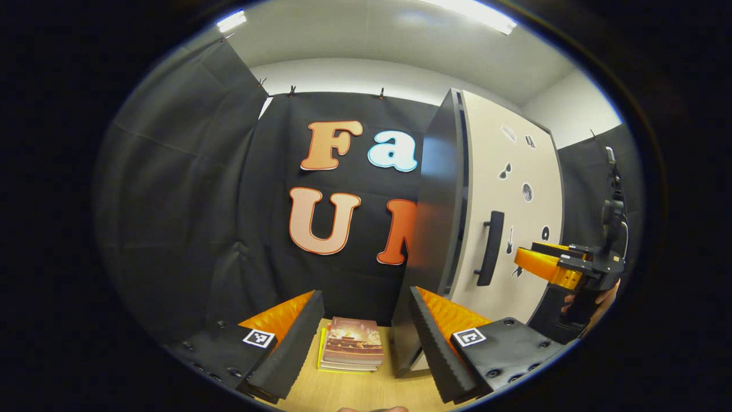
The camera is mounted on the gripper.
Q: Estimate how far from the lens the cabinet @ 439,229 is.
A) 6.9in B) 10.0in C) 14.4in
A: C
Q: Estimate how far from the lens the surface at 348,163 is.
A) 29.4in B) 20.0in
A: A
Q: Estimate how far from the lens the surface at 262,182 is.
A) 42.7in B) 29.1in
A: B
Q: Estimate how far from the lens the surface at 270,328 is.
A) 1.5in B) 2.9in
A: B
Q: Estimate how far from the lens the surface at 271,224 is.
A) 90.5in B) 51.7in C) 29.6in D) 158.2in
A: C
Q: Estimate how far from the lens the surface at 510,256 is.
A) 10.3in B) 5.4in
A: A
